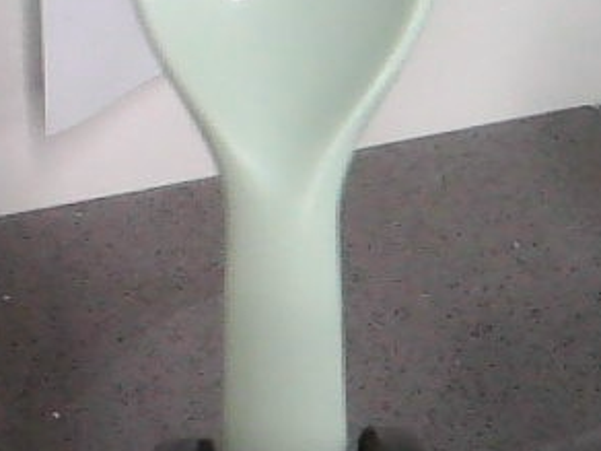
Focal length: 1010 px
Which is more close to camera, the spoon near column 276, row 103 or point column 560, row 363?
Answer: The spoon near column 276, row 103 is nearer.
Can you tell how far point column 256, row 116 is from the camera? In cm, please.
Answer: Around 12.4 centimeters.
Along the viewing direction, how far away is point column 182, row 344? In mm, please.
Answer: 573 millimeters or so.
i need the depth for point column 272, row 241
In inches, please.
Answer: Looks like 4.6 inches.
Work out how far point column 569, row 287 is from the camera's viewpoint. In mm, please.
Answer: 641 millimeters from the camera.
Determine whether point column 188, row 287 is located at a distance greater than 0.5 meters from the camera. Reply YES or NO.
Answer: YES.
